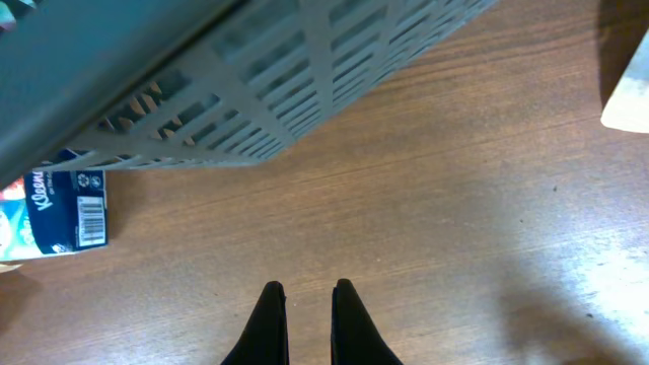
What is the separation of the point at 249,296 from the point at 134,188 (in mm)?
164

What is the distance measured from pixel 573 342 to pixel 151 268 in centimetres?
40.3

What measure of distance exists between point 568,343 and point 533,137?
0.617 ft

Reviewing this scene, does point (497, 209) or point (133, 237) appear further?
point (133, 237)

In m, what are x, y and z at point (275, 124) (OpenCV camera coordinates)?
(-0.029, -0.034, 0.189)

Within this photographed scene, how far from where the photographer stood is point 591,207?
29.7 cm

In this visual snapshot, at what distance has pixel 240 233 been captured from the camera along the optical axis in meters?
0.33

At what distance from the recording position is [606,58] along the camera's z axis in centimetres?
30.5

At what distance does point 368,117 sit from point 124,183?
0.26 meters

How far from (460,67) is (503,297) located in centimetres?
22.0

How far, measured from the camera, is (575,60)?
1.008ft

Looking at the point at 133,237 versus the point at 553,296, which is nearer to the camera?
the point at 553,296

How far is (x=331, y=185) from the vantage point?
320mm

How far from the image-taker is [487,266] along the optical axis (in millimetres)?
302

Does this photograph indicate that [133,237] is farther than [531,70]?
Yes

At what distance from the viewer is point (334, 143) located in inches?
12.70

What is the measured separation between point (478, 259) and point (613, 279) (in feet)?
0.39

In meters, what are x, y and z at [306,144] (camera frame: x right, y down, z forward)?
(-0.018, -0.038, 0.325)

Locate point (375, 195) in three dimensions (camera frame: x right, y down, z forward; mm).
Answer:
(48, 11, 316)

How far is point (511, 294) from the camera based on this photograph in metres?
0.30

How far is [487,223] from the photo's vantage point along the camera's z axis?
305mm
